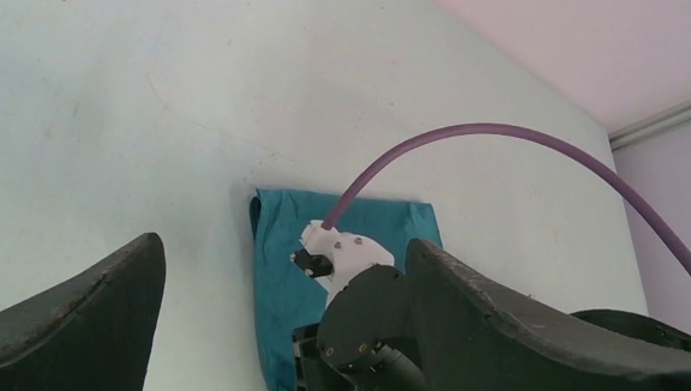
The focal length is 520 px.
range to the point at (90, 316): 3.6 in
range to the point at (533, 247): 29.4 in
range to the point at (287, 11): 23.3 in
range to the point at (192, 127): 17.9 in
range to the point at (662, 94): 38.9 in
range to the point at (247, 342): 16.5 in
